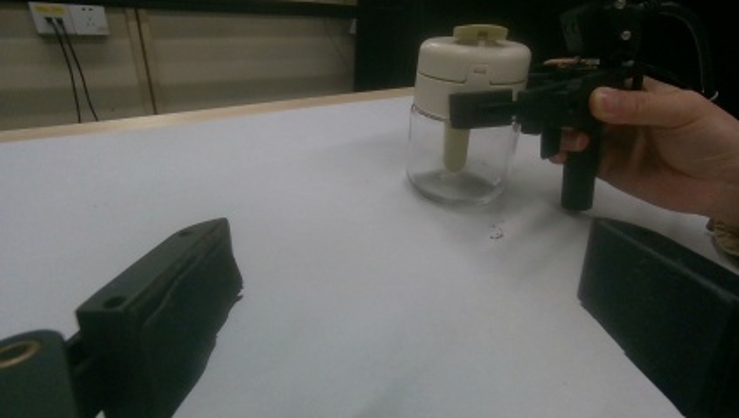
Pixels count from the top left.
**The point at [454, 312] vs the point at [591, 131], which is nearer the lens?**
point at [454, 312]

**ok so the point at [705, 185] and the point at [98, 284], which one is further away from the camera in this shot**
point at [705, 185]

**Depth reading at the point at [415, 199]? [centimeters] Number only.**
30.9

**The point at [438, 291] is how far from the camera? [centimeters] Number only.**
21.9

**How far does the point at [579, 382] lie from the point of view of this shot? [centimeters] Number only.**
17.8

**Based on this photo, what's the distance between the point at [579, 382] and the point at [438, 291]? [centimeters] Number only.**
8.0

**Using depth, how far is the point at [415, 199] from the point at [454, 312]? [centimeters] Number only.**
12.1

